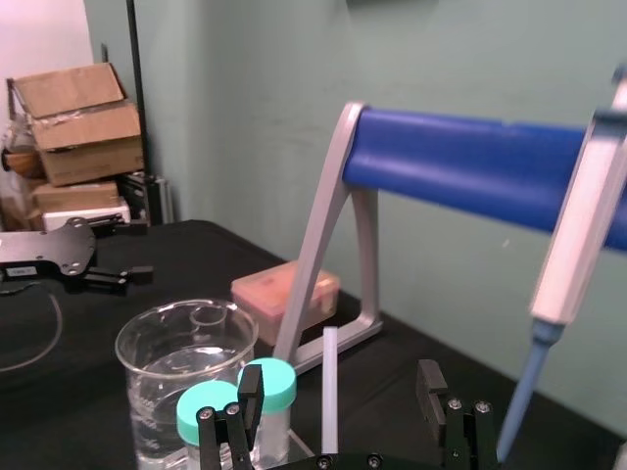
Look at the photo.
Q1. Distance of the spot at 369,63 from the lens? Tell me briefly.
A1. Somewhere near 80.0 centimetres.

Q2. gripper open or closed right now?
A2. It's open, with a clear gap between the two black fingers.

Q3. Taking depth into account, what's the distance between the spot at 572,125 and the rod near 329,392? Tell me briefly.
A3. approx 58.3 centimetres

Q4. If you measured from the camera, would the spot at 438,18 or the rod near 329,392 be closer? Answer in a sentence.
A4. The rod near 329,392 sits closer.

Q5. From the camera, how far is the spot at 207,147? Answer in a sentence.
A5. The camera is 139.8 centimetres from the spot at 207,147.

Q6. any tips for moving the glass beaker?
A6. Grip gently, keep it upright.

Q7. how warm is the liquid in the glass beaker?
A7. Can't tell its temperature from a photo.

